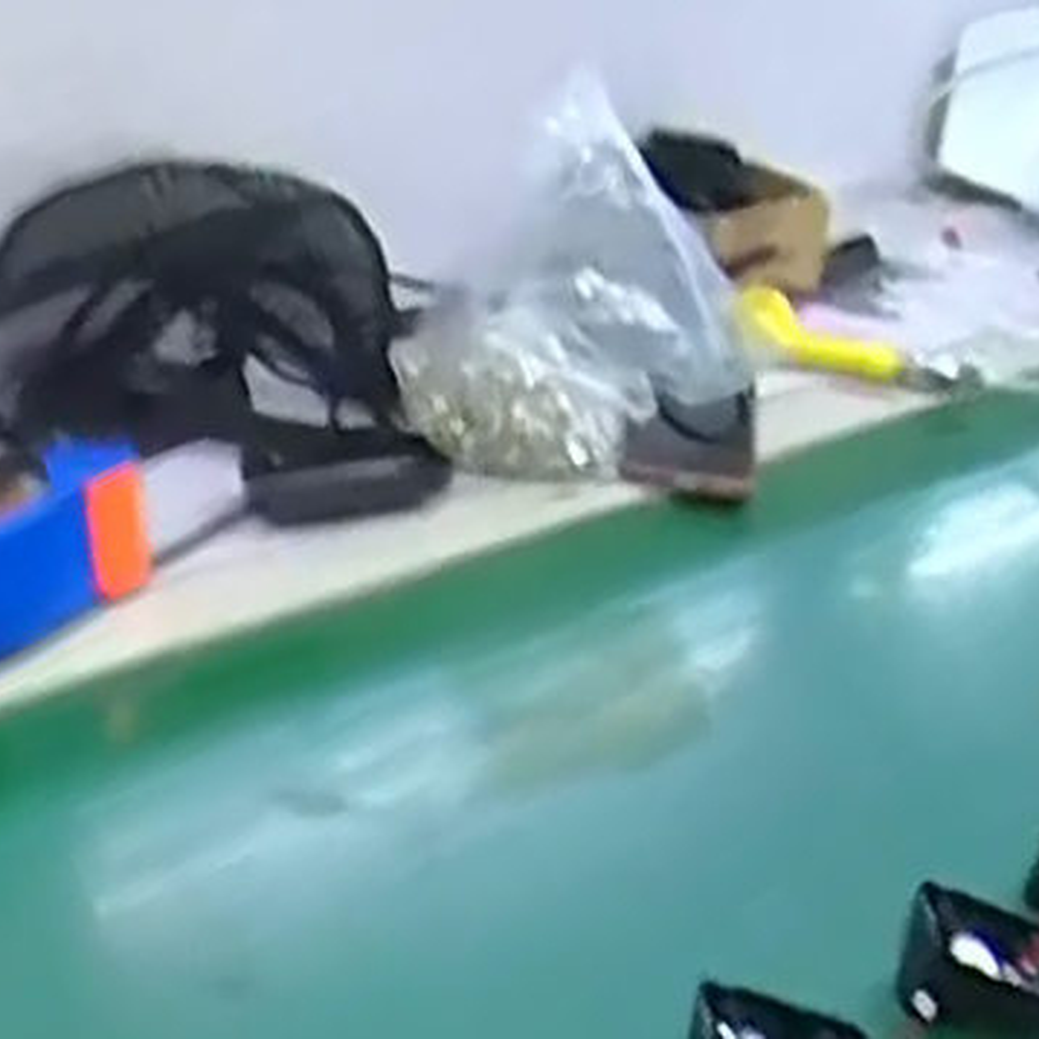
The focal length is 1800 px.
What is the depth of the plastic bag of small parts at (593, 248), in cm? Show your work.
Edges: (554, 91), (744, 391)
Physical span ≈ 19.2 cm
Span in pixels = √((744 - 554)² + (391 - 91)²) = 355 px
Distance from the camera = focal length · physical span / span in pixels = 1800 · 19.2 / 355 = 97.4 cm
